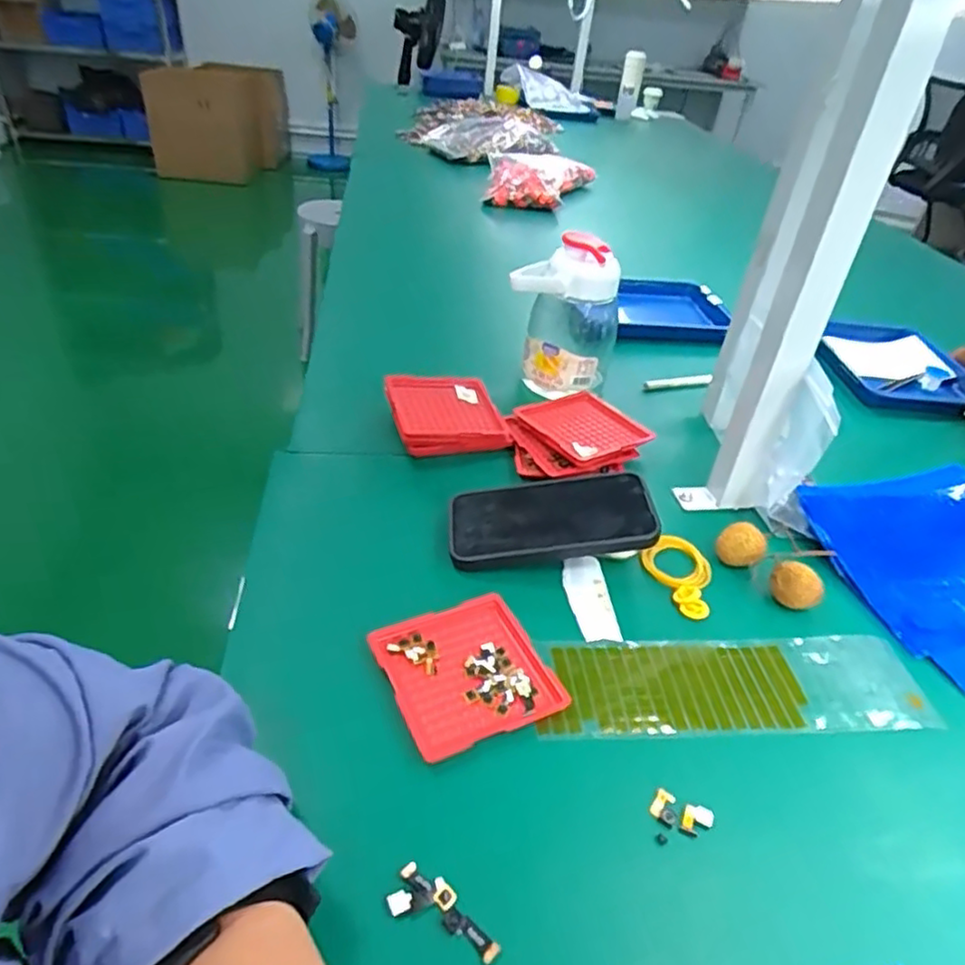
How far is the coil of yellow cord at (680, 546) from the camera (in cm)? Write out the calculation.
Edges: (641, 561), (709, 562)
True size ≈ 5.4 cm
Size in pixels = √((709 - 641)² + (562 - 561)²) = 68 px
Focal length ≈ 660 px
Depth = focal length × true size / size in pixels = 660 × 5.4 / 68 = 52.4 cm
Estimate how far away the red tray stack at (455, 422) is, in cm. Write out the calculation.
Edges: (392, 418), (504, 418)
True size ≈ 10.8 cm
Size in pixels = 504 - 392 = 112 px
Depth = focal length × true size / size in pixels = 660 × 10.8 / 112 = 63.6 cm
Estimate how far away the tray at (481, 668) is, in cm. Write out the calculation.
Edges: (394, 700), (532, 642)
True size ≈ 9.6 cm
Size in pixels = √((532 - 394)² + (700 - 642)²) = 150 px
Depth = focal length × true size / size in pixels = 660 × 9.6 / 150 = 42.2 cm
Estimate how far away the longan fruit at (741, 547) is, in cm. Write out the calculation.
Edges: (715, 544), (767, 544)
True size ≈ 4.2 cm
Size in pixels = 767 - 715 = 52 px
Depth = focal length × true size / size in pixels = 660 × 4.2 / 52 = 53.3 cm
